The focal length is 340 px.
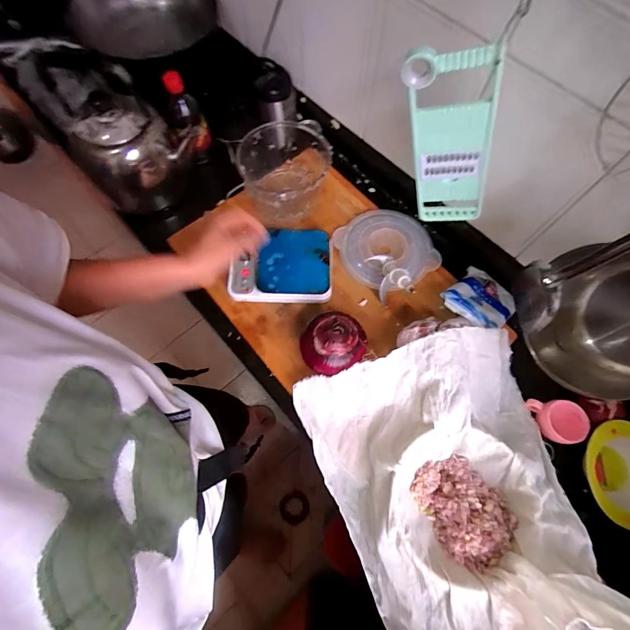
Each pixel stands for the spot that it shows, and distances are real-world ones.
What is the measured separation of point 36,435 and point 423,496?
1.646ft

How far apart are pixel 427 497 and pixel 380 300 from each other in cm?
33.6

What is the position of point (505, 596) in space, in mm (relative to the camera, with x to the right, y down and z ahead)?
(241, 355, 434)

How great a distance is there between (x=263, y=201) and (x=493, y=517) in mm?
659

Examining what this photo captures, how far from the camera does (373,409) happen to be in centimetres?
57.3

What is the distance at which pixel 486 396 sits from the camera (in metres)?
0.569

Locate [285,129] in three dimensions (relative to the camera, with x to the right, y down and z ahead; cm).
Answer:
(-6.3, -40.1, 74.6)

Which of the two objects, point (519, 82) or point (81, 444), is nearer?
point (81, 444)

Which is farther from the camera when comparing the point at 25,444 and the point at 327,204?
the point at 327,204

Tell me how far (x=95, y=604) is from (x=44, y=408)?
11.5cm

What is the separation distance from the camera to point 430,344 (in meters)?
0.549

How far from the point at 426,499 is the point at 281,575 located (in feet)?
3.378

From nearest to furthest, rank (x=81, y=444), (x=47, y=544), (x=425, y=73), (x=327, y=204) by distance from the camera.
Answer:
(x=47, y=544) < (x=81, y=444) < (x=425, y=73) < (x=327, y=204)

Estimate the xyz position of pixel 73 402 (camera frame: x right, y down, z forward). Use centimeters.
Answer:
(-15.6, 5.7, 22.3)

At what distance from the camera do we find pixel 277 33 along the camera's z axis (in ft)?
2.985

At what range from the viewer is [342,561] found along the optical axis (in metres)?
1.293

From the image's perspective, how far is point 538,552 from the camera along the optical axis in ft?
1.533

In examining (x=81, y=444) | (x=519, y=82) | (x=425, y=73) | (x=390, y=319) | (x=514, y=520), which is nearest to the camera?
(x=81, y=444)

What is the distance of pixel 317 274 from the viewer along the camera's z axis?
0.649 meters

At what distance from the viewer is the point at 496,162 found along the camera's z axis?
548mm

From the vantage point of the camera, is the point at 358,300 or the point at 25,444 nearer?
the point at 25,444

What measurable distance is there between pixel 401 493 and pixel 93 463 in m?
0.418

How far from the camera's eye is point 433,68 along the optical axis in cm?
37.7
